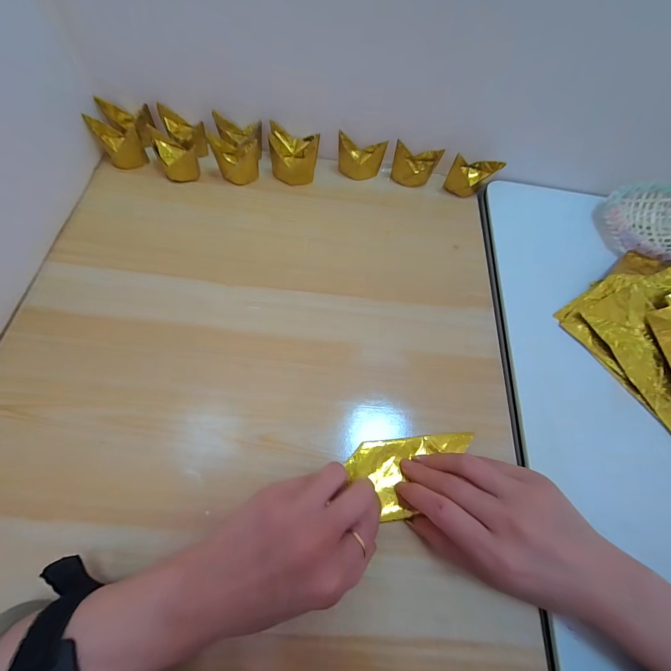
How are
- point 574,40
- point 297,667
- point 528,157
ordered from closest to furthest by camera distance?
point 297,667 → point 574,40 → point 528,157

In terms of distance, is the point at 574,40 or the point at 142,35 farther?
the point at 574,40

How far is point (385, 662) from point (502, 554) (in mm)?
120

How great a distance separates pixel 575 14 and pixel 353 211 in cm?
62.3

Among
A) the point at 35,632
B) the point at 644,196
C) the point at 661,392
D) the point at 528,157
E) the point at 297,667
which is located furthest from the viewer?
the point at 528,157

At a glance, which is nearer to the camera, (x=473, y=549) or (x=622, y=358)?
(x=473, y=549)

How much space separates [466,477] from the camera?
0.21m

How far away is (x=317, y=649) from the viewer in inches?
8.14

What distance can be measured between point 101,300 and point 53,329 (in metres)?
0.05

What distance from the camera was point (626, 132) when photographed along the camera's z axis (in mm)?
535

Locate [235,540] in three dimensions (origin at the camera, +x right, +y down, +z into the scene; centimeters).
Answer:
(-5.7, 11.6, 17.3)

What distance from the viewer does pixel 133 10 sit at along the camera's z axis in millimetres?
347

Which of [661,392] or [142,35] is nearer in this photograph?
[661,392]

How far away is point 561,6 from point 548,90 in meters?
0.12

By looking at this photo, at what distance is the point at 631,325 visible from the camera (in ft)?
0.98

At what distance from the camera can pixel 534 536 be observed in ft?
0.58

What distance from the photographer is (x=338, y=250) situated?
0.37 metres

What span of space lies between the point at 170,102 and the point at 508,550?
0.59 metres

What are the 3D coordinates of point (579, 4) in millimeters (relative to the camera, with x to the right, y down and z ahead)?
(434, -590, 542)

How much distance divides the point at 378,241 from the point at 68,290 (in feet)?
1.07

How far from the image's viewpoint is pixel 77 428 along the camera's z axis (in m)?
0.25

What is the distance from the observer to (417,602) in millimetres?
219

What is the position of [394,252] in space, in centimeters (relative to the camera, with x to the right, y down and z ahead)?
(7.1, -10.0, 36.7)
